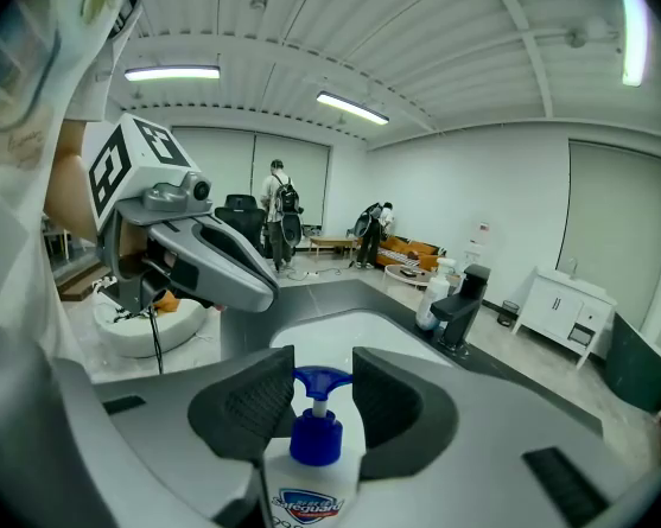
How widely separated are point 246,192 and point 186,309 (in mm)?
3082

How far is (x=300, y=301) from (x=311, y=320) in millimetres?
85

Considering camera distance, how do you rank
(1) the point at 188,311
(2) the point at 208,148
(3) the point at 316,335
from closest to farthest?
1. (3) the point at 316,335
2. (1) the point at 188,311
3. (2) the point at 208,148

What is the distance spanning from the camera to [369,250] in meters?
3.53

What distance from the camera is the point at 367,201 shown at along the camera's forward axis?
4.42m

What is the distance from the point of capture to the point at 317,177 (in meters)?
4.01

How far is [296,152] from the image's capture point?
3618 mm

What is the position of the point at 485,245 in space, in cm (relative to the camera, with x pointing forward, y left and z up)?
(210.5, -221.6, 25.7)

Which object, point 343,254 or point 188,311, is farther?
point 343,254

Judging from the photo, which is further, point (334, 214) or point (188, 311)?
point (334, 214)

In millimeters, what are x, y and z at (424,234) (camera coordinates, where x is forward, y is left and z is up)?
(3161, -1774, 552)

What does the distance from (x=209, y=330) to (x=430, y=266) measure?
304.1 cm

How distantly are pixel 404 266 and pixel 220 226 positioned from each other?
7.498ft

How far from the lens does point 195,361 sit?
3.206ft

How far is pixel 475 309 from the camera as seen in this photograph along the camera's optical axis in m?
0.30

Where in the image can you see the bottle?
(312,481)

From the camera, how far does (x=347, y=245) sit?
3.91m

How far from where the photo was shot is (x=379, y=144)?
12.033 feet
